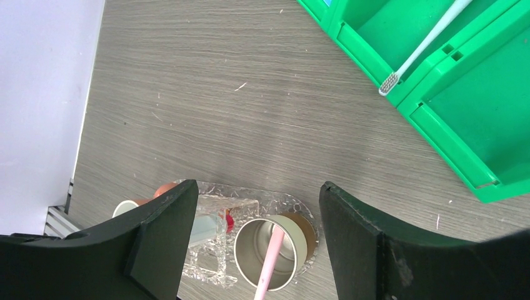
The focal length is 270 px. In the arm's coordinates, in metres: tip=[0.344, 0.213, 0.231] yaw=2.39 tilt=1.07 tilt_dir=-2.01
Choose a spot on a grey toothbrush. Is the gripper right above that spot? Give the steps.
Grey toothbrush: at (439, 27)
Going straight down, the gripper lands at: (344, 184)
Gap right in the picture ≈ 0.108 m
Gap up in the picture ≈ 0.153 m
Picture right, in the arm's axes = (cos(yaw), sin(yaw)) = (cos(2.39), sin(2.39)) = (-0.731, 0.683)
Picture up, in the arm's axes = (-sin(yaw), cos(yaw)) = (-0.683, -0.731)
Move = gap right × picture right + gap up × picture up = 0.108 × (-0.731, 0.683) + 0.153 × (-0.683, -0.731) = (-0.183, -0.038) m
Goal = tip + move = (0.344, 0.213) + (-0.183, -0.038) = (0.161, 0.175) m
Length of the move = √((-0.183)² + (-0.038)²) = 0.187 m
Lined up (within 0.02 m)? 0.187 ≥ 0.02, so no
